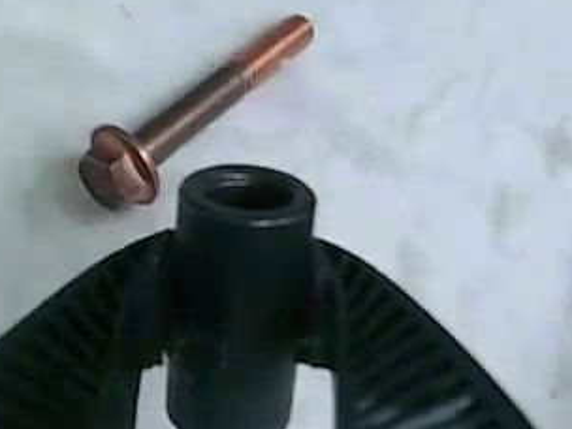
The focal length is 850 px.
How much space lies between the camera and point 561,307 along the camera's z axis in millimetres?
211

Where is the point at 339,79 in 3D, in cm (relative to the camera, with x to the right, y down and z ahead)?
(1.4, -3.5, 22.2)

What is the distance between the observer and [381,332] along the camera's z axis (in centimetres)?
11.1

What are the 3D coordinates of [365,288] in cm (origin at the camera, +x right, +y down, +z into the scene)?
(1.1, 1.0, 12.1)

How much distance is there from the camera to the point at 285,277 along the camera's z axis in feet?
0.393

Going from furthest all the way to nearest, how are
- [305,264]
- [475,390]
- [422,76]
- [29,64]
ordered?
[422,76] > [29,64] > [305,264] > [475,390]

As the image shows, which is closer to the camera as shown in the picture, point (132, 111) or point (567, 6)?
point (132, 111)

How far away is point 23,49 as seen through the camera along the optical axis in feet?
0.664

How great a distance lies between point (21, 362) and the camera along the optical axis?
0.336 feet

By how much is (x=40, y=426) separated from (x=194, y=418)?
3.9cm

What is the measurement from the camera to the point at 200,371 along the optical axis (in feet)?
0.410

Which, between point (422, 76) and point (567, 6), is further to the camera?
point (567, 6)

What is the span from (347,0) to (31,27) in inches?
3.40

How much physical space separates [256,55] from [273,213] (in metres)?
0.100

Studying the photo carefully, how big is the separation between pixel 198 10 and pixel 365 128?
0.054 m

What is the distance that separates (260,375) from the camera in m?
0.125

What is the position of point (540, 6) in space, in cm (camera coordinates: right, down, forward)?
(7.7, -6.2, 25.3)

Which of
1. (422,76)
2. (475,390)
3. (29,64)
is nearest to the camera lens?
(475,390)

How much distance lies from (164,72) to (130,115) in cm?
1.6

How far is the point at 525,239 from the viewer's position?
21.7 cm

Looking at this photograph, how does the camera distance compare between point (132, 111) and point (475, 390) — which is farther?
point (132, 111)

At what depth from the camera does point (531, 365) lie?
0.203 metres

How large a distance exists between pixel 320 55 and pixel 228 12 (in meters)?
0.027
